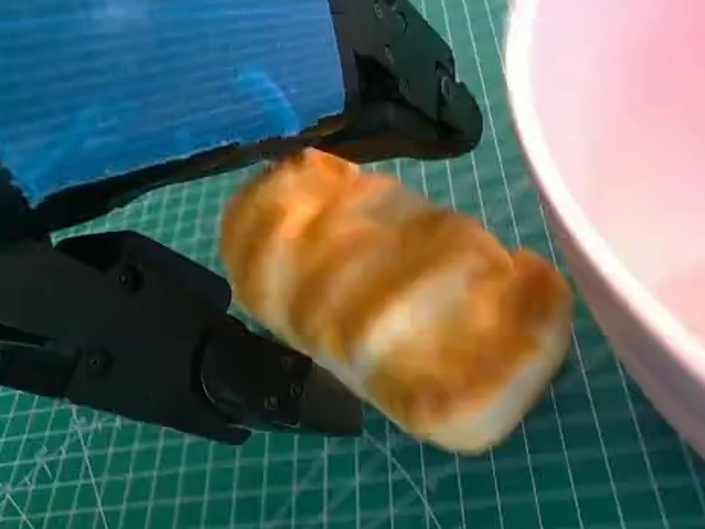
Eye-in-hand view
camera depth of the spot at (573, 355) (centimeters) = 17
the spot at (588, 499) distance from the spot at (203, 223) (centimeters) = 18
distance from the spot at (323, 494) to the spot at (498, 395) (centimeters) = 6
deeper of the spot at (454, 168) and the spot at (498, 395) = spot at (454, 168)
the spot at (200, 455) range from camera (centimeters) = 19
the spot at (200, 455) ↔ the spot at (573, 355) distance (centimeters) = 12
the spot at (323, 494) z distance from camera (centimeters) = 17
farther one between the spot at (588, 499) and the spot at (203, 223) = spot at (203, 223)
